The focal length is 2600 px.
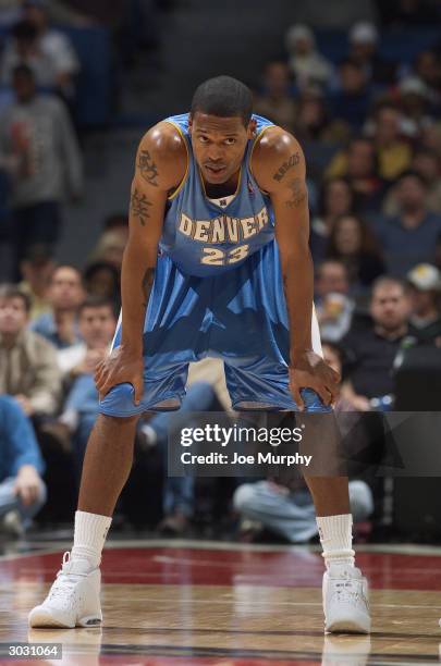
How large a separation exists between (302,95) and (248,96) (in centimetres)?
1416

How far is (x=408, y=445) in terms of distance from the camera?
6.99m

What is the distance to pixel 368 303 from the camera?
51.9 feet

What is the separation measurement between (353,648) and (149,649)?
528 mm

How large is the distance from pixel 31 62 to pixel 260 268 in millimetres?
14113

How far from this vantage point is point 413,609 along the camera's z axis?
8227 millimetres

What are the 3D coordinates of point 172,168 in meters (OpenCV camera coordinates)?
(-0.13, -0.46, 7.23)

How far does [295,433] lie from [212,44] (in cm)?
1861

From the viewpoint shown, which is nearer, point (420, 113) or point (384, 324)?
point (384, 324)

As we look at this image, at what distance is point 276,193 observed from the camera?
7320 mm

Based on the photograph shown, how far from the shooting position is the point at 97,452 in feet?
25.1

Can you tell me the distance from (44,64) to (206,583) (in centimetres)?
1234

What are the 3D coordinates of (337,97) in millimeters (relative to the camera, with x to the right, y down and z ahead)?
(1001, -2025, 22344)

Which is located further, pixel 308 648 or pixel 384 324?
pixel 384 324

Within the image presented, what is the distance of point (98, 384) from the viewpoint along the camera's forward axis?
7.60 m

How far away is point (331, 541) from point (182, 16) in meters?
18.8

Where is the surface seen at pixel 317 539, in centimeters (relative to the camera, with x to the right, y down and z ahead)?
(50, 106, 1338)

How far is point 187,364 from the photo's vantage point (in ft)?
25.6

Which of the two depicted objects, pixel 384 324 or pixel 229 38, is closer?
pixel 384 324

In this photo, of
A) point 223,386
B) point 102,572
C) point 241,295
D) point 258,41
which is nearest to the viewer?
point 241,295

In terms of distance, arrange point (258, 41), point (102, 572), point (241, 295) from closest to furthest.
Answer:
point (241, 295) < point (102, 572) < point (258, 41)

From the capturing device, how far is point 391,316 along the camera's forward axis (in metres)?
14.7

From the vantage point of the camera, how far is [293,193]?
730 cm
